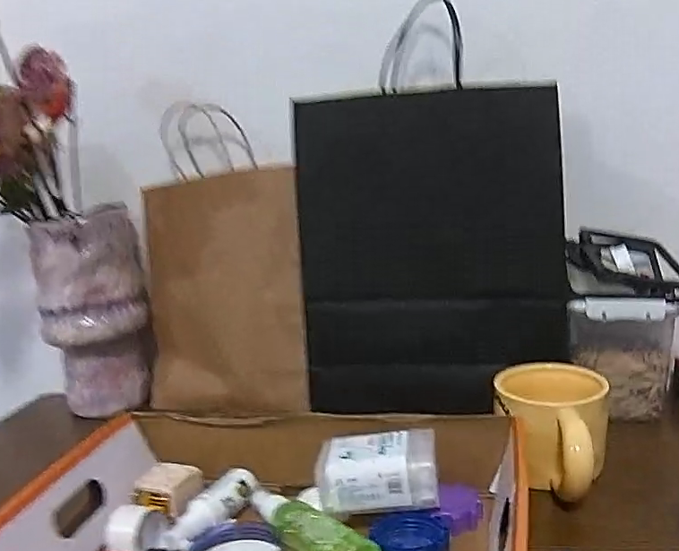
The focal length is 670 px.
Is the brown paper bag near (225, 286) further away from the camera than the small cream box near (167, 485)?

Yes

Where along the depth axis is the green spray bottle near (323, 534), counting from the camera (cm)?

41 cm

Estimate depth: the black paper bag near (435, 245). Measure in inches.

24 in

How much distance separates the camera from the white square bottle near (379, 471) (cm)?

44 cm

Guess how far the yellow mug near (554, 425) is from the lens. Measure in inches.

19 in

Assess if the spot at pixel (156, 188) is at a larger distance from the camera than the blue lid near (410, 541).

Yes

